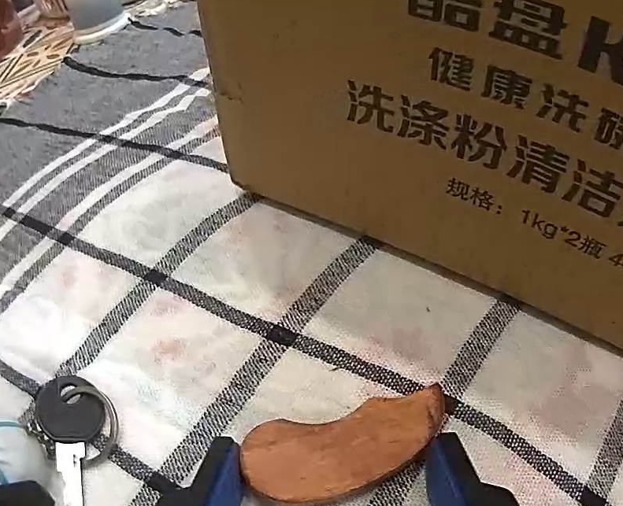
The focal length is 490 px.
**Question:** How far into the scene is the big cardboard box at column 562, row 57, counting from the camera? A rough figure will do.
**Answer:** 0.08 m

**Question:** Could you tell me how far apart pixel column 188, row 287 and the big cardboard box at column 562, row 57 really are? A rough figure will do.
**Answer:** 0.13 m

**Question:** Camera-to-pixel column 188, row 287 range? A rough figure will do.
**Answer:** 0.16 m

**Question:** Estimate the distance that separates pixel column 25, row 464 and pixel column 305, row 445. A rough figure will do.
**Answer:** 0.08 m

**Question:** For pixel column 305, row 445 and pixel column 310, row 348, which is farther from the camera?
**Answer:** Pixel column 310, row 348

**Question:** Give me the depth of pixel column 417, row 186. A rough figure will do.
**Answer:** 0.13 m

